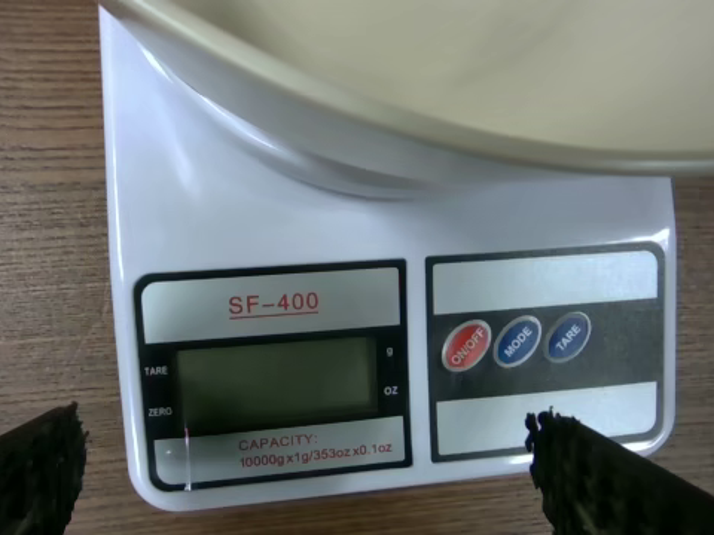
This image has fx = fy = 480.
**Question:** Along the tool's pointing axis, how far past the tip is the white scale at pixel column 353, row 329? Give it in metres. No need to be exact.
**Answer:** 0.03 m

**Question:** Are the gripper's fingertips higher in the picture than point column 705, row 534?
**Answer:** yes

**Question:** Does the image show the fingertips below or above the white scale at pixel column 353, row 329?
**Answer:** below

